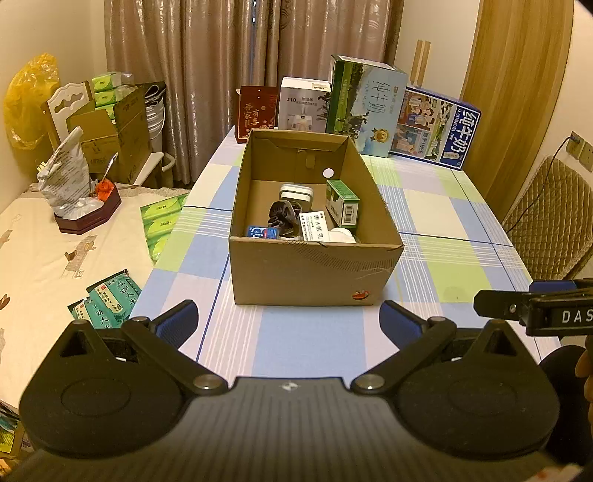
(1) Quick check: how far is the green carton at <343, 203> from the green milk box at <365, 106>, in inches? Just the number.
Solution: 15.0
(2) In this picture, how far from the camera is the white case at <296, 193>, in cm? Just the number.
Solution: 50.6
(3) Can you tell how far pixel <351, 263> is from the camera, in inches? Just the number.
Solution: 13.1
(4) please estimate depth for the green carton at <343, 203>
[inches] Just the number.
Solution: 18.2
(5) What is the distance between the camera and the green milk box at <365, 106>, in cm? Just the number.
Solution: 67.6
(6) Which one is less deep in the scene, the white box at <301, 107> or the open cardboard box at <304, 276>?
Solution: open cardboard box
